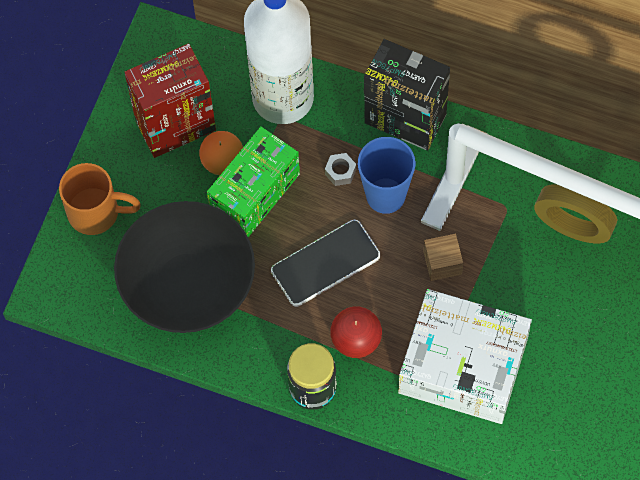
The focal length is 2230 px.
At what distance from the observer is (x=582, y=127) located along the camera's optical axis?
11.510 ft

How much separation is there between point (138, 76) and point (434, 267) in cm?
47.7

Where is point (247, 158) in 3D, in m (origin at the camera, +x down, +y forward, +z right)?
(-0.112, 3.059, -0.099)

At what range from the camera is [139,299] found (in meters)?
3.046

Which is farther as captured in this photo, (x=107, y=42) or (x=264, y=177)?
(x=107, y=42)

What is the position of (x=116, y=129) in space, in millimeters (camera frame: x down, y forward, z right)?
(-157, 3167, -289)

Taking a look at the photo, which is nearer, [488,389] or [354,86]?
[488,389]

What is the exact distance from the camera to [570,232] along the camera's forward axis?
304.4cm

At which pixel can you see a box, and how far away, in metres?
[464, 356], 2.945 metres

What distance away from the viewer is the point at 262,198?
3048mm

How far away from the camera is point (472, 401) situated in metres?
2.945

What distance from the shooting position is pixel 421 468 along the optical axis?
3.944 m

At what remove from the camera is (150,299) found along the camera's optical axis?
120.44 inches

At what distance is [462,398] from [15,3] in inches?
66.69

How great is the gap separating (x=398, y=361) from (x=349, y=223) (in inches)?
8.26

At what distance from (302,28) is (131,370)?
4.042 ft

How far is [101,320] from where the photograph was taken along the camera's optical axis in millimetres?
3062
